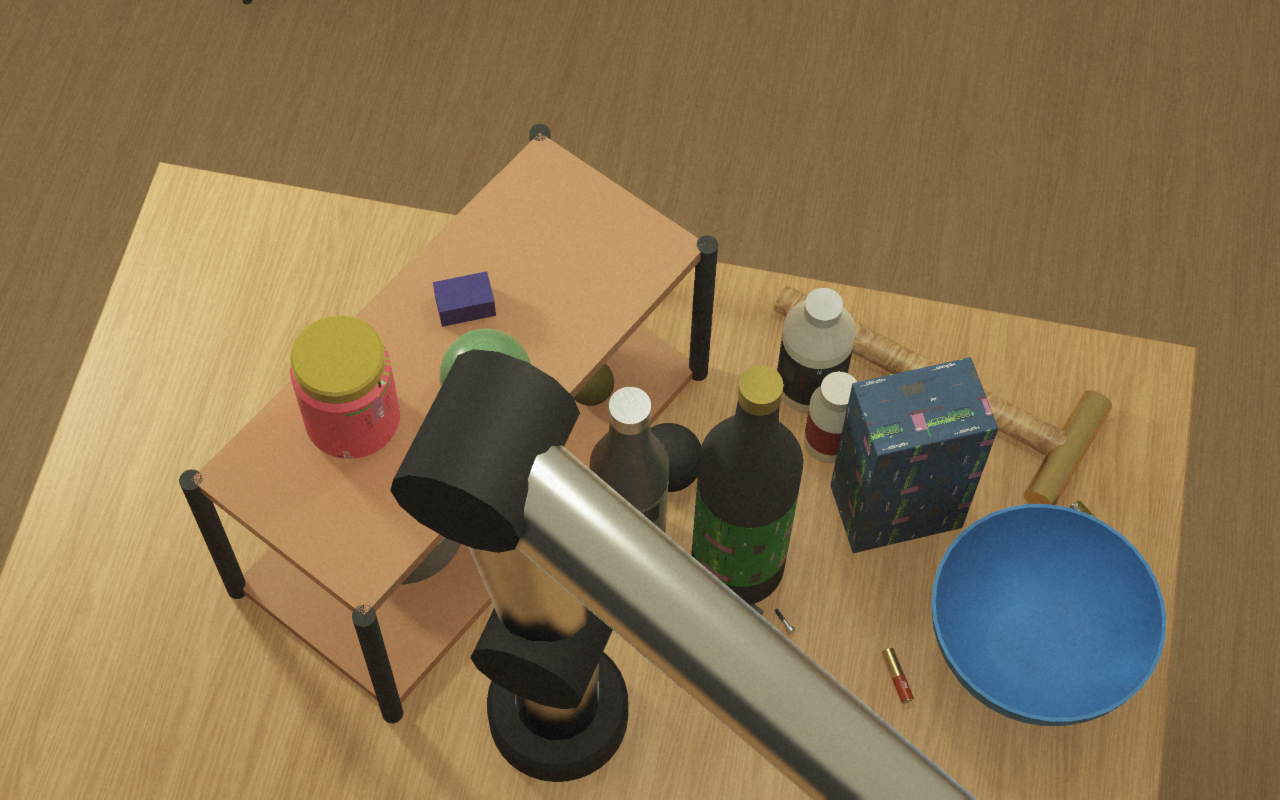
From the viewpoint of this photo, the spot at [410, 212] is 1.78 m away.
In camera coordinates, the box @ [911, 454] has a depth of 1.49 m.
The camera sees the bottle @ [748, 490] at a depth of 1.44 m.
From the viewpoint of this photo, the battery @ [897, 675] is 1.57 m away.
